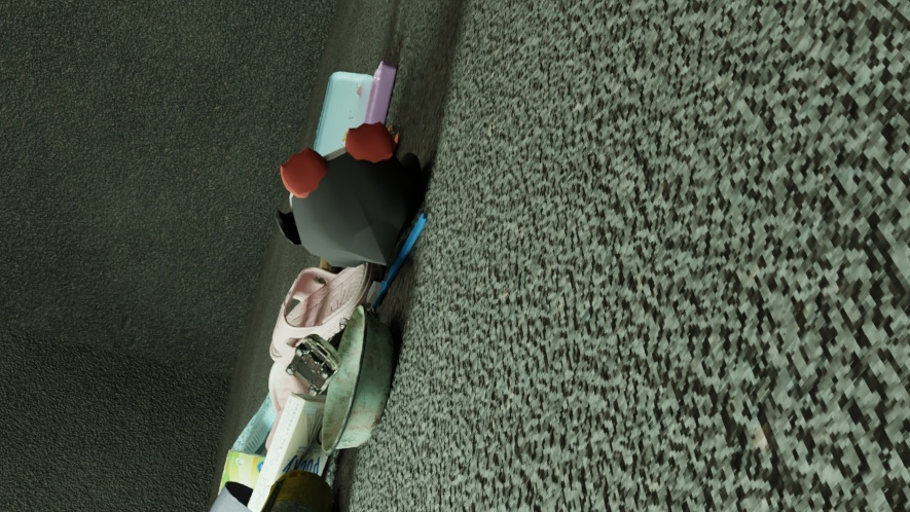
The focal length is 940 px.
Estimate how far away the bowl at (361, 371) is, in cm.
95.8
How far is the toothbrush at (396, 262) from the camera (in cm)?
99.4
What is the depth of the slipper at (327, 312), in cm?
116.6
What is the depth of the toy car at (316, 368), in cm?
99.9
